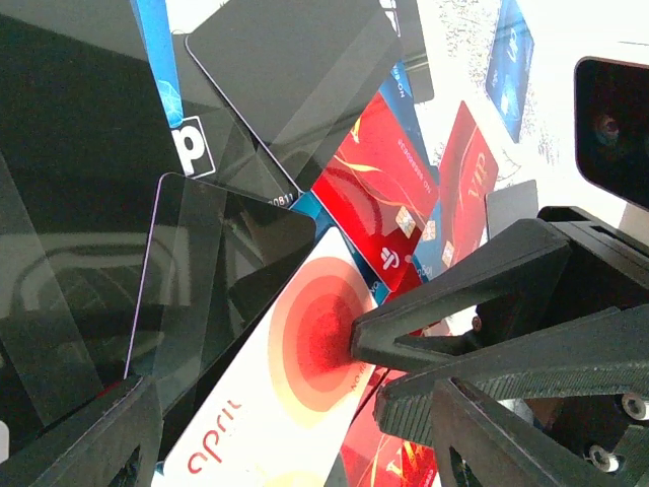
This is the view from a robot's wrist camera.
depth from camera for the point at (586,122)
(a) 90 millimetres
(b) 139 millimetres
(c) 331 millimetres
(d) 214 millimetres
b
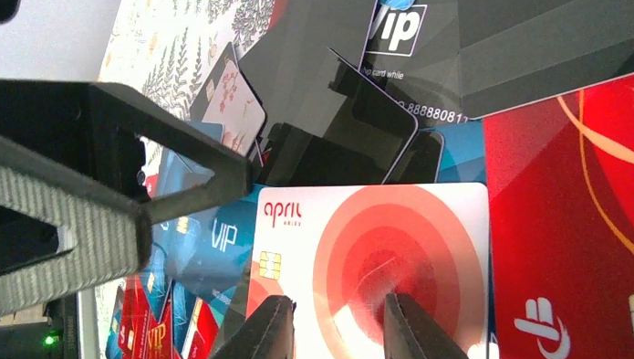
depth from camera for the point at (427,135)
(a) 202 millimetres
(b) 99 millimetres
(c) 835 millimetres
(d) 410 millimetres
b
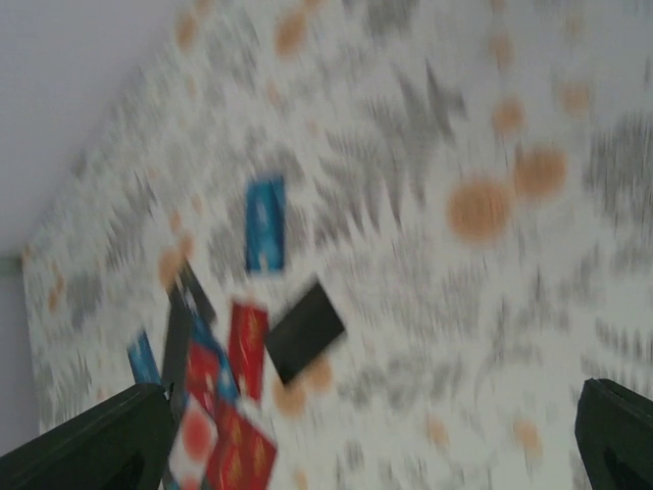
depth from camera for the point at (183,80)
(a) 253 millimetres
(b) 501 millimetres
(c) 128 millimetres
b
